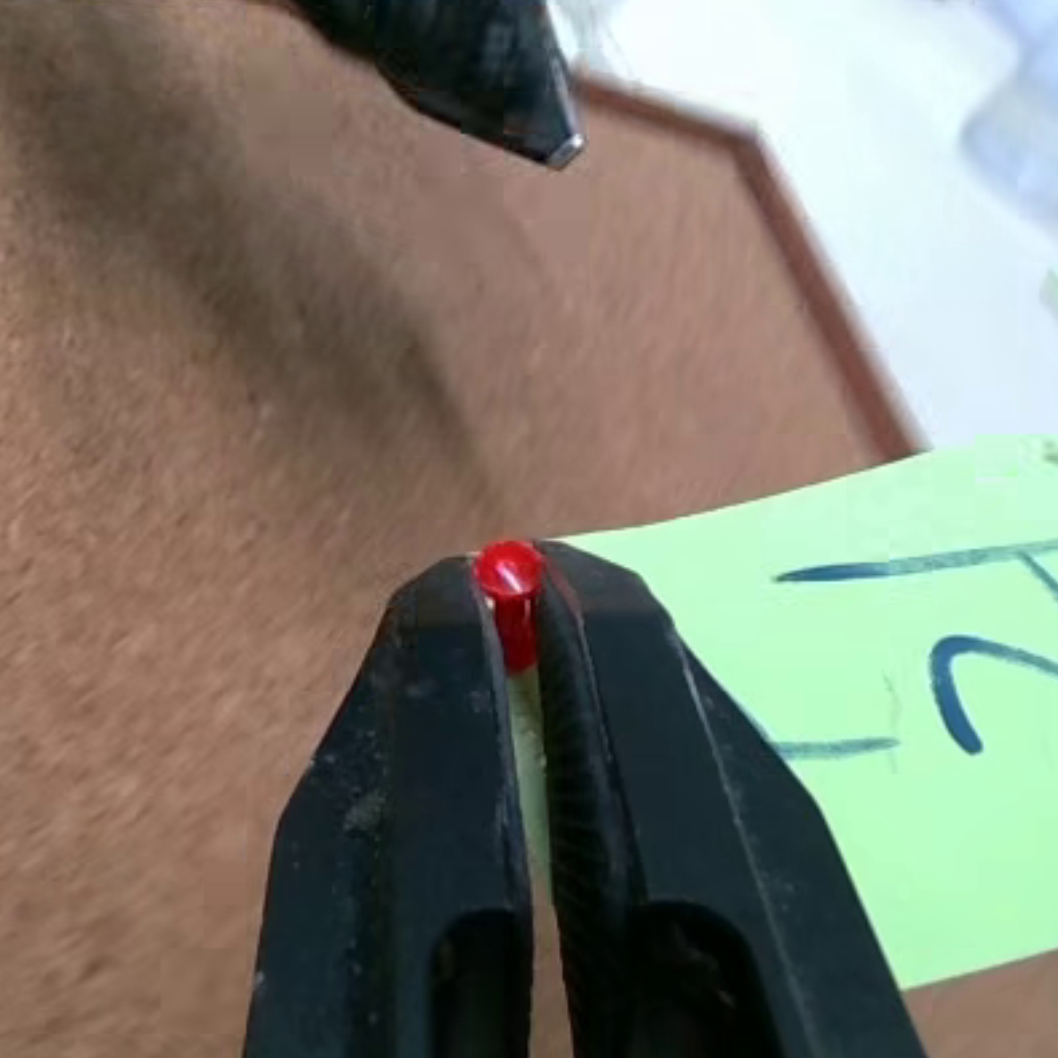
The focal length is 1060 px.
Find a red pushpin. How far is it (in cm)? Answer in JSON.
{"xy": [504, 571], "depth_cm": 9.9}
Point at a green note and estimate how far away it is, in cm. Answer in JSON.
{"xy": [901, 703], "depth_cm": 12.1}
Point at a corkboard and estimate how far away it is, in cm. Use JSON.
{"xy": [100, 612], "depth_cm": 17.1}
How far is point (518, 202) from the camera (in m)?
0.303
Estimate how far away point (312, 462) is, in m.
0.210
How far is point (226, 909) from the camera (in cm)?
15.1
